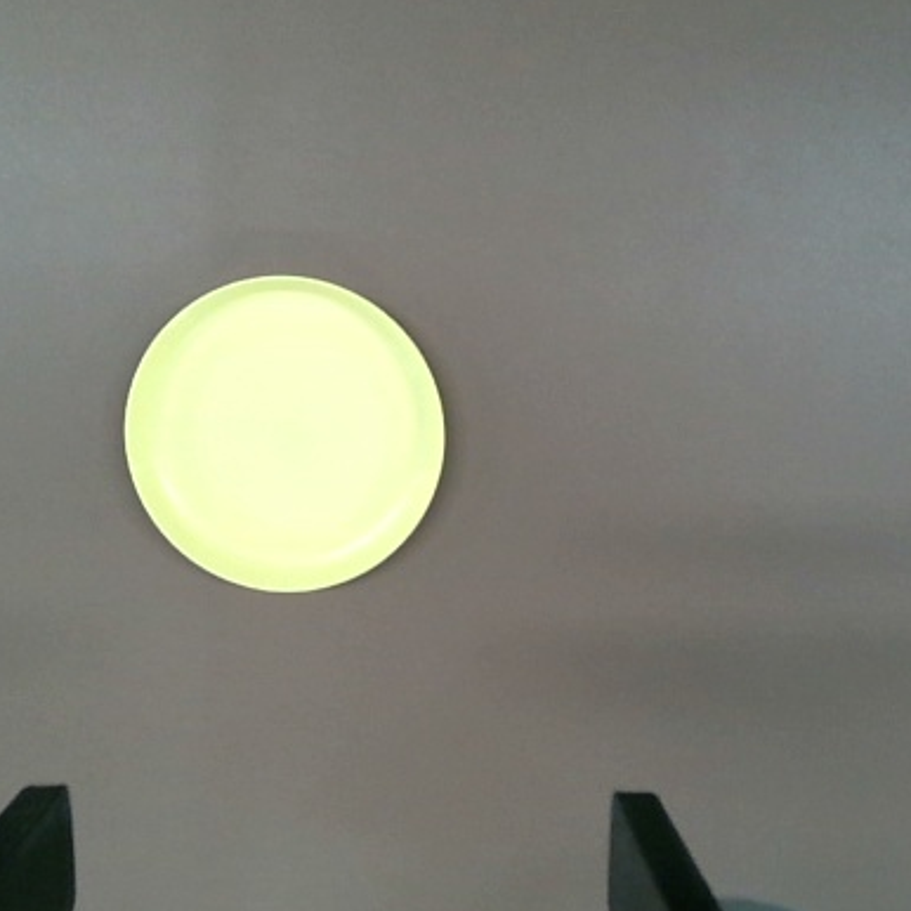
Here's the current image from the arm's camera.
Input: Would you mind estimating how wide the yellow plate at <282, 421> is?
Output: 185 millimetres
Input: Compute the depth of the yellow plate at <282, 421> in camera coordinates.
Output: 541 millimetres
